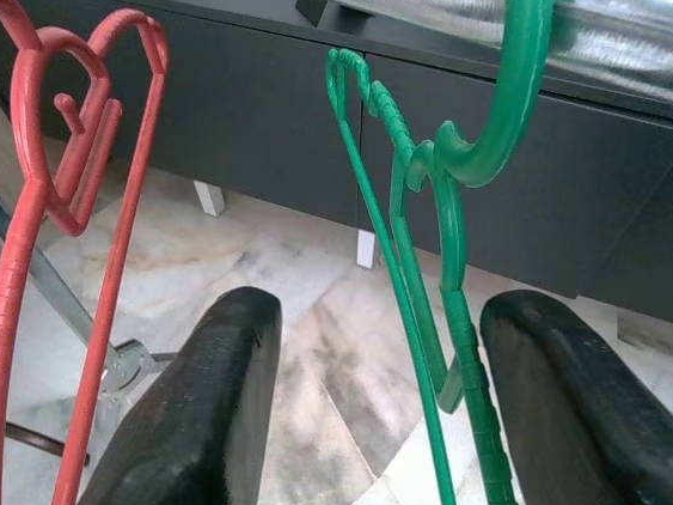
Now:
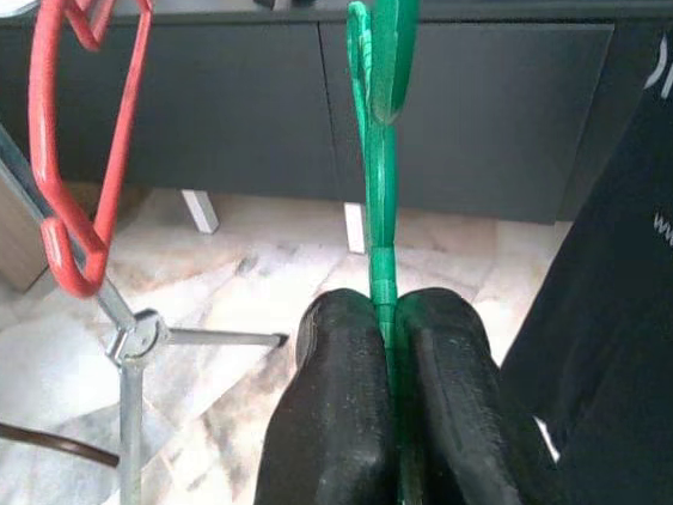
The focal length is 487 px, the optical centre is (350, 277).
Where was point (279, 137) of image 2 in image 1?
[300, 152]
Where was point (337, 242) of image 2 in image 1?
[345, 251]
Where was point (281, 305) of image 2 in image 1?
hidden
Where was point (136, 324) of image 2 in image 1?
[118, 359]
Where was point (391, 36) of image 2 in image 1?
moved
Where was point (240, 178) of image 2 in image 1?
[253, 182]
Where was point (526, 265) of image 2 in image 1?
hidden
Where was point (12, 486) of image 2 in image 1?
out of view
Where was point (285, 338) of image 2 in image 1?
hidden
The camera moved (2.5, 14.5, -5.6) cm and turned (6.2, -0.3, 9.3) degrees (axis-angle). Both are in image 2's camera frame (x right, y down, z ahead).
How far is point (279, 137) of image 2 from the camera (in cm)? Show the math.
Match in image 1: (300, 152)
Lens distortion: small
With the camera's turn undone = (300, 152) rotated by (-6.2, 0.3, -9.3) degrees = (289, 216)
Shift in y = 216 - 137 = 79 px
Pixels from centre = 216 - 277 = -61 px
Depth = (focal length * move down - pixels from centre * move ahead) / shift = (487 * 14.5 - (-61) * (-5.6)) / 79 = (7061.5 - 341.6) / 79 = 6719.9 / 79 = 85.1 cm
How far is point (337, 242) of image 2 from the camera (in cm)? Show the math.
Match in image 1: (345, 251)
Lens distortion: small
With the camera's turn undone = (345, 251) rotated by (-6.2, 0.3, -9.3) degrees = (348, 304)
Shift in y = 304 - 242 = 62 px
Pixels from centre = 304 - 277 = 27 px
Depth = (focal length * move down - pixels from centre * move ahead) / shift = (487 * 14.5 - 27 * (-5.6)) / 62 = (7061.5 - (-151.2)) / 62 = 7212.7 / 62 = 116.3 cm
